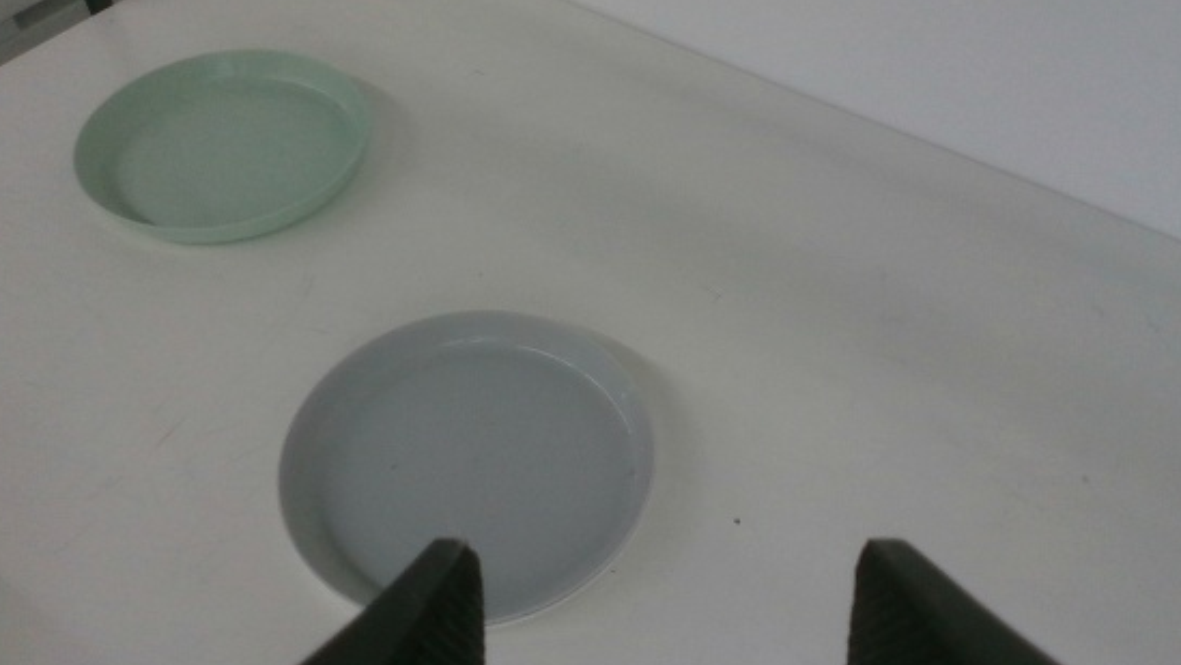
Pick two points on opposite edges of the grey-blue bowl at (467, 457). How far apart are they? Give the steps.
Physical size ≈ 18.6 cm
Edge pixels: (287, 437), (649, 489)
Size in pixels = √((649 - 287)² + (489 - 437)²) = 366 px
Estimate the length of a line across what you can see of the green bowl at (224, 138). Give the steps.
Physical size ≈ 18.6 cm
Edge pixels: (78, 176), (369, 118)
Size in pixels = √((369 - 78)² + (176 - 118)²) = 297 px
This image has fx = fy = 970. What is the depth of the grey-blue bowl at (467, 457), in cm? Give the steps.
Distance from the camera = focal length · physical size / size in pixels = 970 · 18.6 / 366 = 49.3 cm
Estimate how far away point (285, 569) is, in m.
0.474
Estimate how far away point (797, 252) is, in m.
0.602
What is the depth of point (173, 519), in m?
0.492
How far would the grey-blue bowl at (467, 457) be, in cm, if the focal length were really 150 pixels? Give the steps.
Distance from the camera = focal length · physical size / size in pixels = 150 · 18.6 / 366 = 7.6 cm
